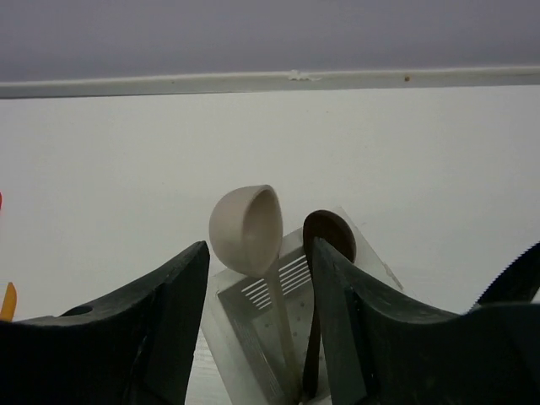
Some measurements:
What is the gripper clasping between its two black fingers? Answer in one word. Nothing
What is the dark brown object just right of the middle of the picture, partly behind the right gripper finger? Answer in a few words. a ladle or deep spoon
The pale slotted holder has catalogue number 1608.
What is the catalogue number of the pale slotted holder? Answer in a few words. 1608
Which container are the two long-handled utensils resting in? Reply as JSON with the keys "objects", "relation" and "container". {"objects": "two long-handled utensils", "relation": "in", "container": "pale slotted holder"}
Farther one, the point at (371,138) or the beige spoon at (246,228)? When the point at (371,138) and the beige spoon at (246,228) are compared by camera distance, the farther is the point at (371,138).
